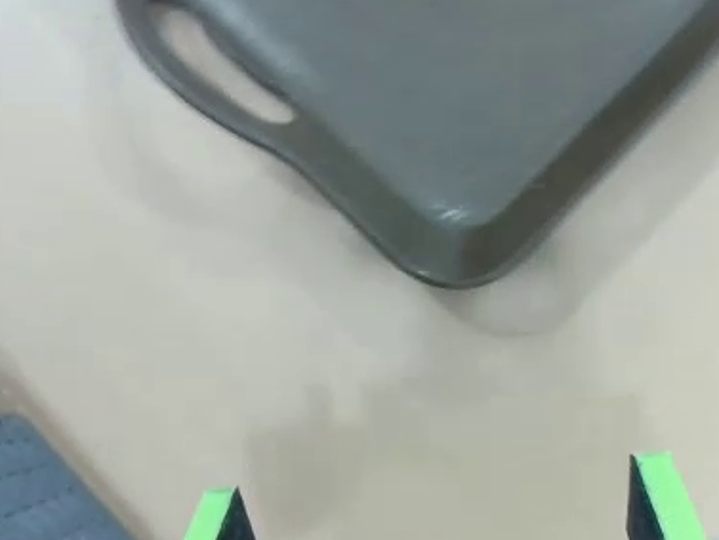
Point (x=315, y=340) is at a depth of 10.9 inches.
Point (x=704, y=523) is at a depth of 9.9 inches.
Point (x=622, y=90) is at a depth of 10.2 inches.
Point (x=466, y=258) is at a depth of 9.9 inches.
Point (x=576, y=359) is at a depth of 10.3 inches.
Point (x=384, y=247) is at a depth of 9.7 inches.
